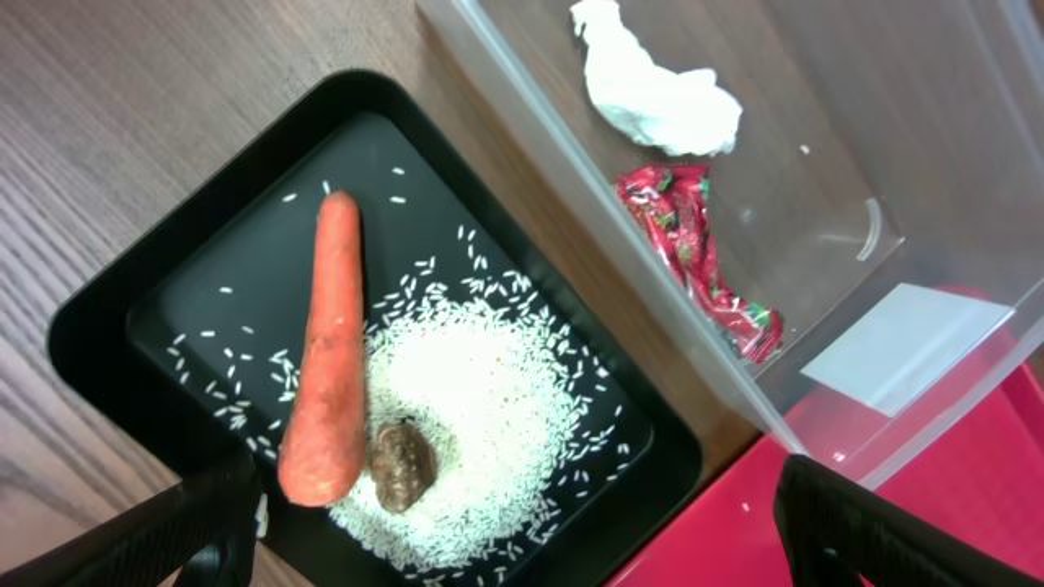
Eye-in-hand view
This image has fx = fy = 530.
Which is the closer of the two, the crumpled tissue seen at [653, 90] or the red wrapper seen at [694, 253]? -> Depth-wise, of the crumpled tissue seen at [653, 90] and the red wrapper seen at [694, 253], the nearer is the crumpled tissue.
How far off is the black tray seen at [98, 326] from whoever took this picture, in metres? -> The depth of the black tray seen at [98, 326] is 0.241 m.
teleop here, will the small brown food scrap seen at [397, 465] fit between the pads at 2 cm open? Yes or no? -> No.
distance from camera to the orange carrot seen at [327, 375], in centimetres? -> The orange carrot seen at [327, 375] appears at a camera distance of 24.3 cm.
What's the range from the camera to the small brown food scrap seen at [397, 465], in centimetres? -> From the lens, the small brown food scrap seen at [397, 465] is about 26.0 cm away.
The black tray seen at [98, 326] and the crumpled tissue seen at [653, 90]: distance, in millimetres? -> The Euclidean distance from the black tray seen at [98, 326] to the crumpled tissue seen at [653, 90] measures 283 mm.
